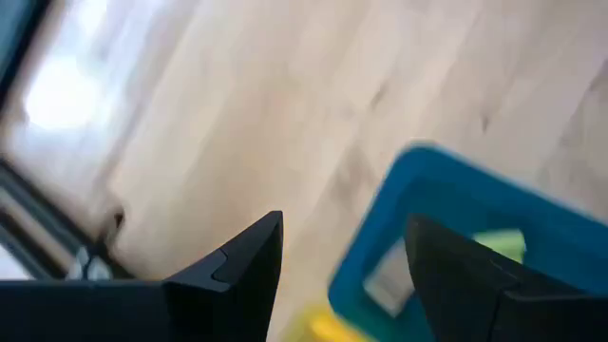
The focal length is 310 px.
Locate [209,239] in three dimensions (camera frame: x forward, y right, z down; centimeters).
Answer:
(31.6, -10.0, 6.8)

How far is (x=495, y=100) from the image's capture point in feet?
0.803

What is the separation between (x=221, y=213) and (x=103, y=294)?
0.287 metres

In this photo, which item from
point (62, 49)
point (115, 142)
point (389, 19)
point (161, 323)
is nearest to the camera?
point (161, 323)

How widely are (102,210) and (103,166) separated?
5.3 centimetres

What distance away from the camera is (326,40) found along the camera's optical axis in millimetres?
295

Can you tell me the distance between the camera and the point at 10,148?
1.412 feet

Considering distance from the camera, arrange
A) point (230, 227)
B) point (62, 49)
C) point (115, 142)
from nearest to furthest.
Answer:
point (230, 227)
point (115, 142)
point (62, 49)

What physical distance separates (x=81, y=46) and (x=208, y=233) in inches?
12.45

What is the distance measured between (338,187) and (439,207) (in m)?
0.086

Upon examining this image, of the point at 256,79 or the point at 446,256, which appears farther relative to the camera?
the point at 256,79

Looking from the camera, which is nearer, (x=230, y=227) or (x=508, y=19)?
(x=508, y=19)

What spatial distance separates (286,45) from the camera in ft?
1.010

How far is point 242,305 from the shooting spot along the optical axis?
0.210 ft

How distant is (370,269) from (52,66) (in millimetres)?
489

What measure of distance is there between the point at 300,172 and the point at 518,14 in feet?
0.729

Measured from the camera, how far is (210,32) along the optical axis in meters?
0.339

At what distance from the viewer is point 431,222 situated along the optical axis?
94mm

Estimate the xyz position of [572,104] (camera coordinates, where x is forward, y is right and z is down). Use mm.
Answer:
(228, 200, -53)

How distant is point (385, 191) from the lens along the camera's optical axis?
0.213 meters

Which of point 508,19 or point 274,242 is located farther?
point 508,19

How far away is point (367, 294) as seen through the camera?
25.3 centimetres

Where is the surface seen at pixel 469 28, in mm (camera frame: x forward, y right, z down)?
(255, 137, -122)
